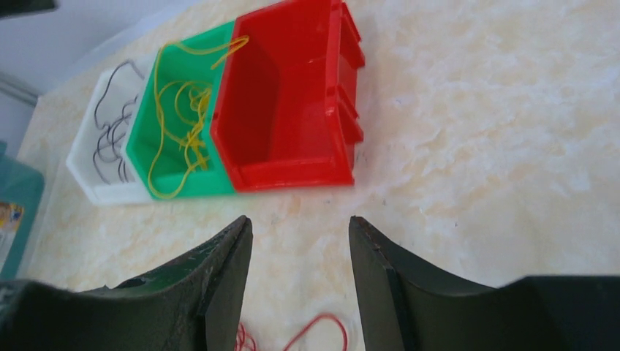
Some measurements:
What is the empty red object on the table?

It is an open plastic bin.

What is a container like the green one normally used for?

Storing and sorting small items.

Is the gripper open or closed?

The gripper is open, with a gap between its two black fingers.

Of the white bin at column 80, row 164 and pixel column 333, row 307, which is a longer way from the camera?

white bin at column 80, row 164

